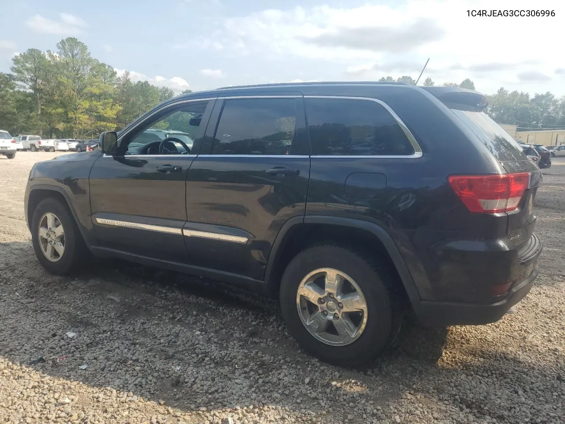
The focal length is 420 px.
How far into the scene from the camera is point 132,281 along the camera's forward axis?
4.40m

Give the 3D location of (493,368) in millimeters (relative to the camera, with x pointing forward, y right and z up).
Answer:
(2861, 1434, -1062)

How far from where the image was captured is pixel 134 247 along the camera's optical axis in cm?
386

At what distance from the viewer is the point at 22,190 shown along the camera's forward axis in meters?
10.9

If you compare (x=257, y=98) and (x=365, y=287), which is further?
(x=257, y=98)

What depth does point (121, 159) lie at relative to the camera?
12.7 feet

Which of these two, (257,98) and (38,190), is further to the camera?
(38,190)

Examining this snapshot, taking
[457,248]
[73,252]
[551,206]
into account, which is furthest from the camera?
[551,206]

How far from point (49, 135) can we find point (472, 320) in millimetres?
76867

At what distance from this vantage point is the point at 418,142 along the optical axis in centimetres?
257

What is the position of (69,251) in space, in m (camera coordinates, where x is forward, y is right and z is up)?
(4.26, -2.16, -0.40)

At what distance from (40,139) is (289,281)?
49.1 meters

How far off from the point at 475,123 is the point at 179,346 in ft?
8.46

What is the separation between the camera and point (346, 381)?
107 inches

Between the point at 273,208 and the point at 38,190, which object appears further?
the point at 38,190

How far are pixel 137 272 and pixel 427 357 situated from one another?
3.16m

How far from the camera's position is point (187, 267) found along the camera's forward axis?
355cm

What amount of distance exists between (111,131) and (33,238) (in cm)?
161

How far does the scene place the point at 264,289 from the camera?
124 inches

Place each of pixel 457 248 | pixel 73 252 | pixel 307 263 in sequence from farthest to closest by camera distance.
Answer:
pixel 73 252 → pixel 307 263 → pixel 457 248

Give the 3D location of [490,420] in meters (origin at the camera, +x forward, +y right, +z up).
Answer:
(2.33, 1.15, -1.16)

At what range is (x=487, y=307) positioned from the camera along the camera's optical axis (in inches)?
96.0

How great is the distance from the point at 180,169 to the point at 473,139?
2.19 metres
